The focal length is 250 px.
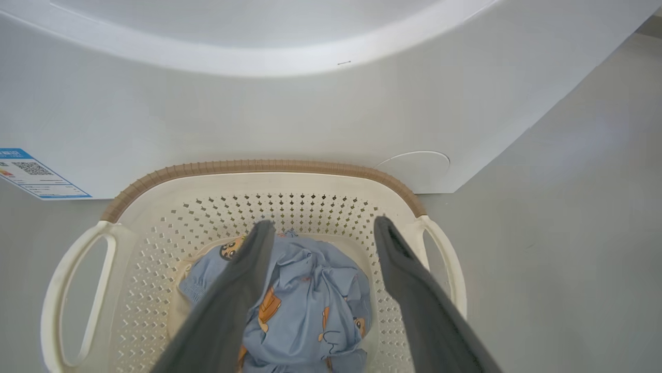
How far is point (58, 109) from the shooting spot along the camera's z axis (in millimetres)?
178

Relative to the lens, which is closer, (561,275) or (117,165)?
(117,165)

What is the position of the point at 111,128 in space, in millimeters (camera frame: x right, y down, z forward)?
(-178, -43, 203)

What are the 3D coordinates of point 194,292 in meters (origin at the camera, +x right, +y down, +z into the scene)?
(-0.139, 0.114, 0.259)

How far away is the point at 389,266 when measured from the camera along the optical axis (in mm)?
82

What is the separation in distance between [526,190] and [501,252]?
0.458ft

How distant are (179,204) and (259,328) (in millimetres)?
140

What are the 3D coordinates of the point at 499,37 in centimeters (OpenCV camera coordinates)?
(11.3, -9.6, 16.7)

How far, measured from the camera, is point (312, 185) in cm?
27.7

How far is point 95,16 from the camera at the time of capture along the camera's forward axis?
0.142 m

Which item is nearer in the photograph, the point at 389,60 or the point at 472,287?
the point at 389,60

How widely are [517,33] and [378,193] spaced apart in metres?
0.169

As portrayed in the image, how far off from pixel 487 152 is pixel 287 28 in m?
0.260

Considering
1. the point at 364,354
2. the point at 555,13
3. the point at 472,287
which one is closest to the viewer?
the point at 555,13

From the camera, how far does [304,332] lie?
221 mm

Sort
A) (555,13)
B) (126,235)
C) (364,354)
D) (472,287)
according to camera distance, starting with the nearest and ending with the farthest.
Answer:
1. (555,13)
2. (126,235)
3. (364,354)
4. (472,287)

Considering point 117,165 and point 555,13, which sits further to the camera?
point 117,165

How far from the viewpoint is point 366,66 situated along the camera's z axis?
0.184m

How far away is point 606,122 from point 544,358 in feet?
1.877

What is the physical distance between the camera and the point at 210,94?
188 millimetres

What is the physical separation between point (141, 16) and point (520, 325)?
50.0 cm

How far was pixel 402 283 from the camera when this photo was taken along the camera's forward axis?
76 millimetres

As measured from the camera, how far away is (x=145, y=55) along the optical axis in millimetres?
164
